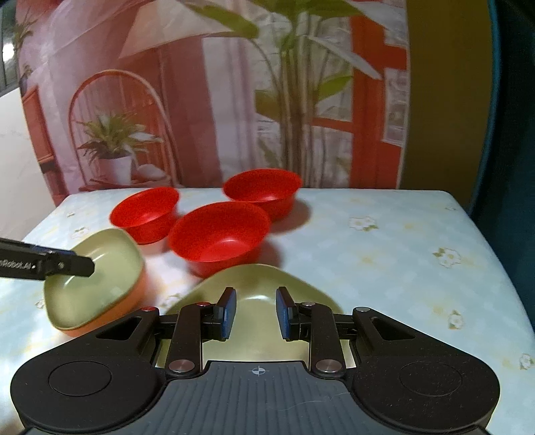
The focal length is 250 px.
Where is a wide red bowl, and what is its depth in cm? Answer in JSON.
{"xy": [220, 236], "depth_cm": 33.4}
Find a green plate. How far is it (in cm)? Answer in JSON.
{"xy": [255, 339], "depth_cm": 21.3}
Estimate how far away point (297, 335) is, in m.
0.09
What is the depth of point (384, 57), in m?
0.32
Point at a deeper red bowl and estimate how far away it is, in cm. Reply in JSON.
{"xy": [151, 224], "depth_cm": 32.1}
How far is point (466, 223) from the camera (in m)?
0.32
